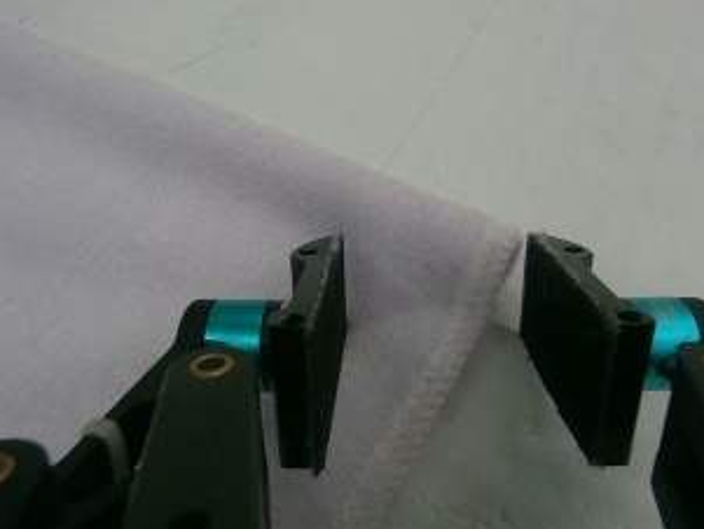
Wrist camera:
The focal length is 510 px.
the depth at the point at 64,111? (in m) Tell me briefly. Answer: It's about 0.146 m away.
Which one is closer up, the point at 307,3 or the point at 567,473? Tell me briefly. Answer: It looks like the point at 567,473 is nearer.
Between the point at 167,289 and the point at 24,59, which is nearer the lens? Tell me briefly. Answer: The point at 167,289 is nearer.
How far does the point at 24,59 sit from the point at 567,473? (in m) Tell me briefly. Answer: Roughly 0.180 m.
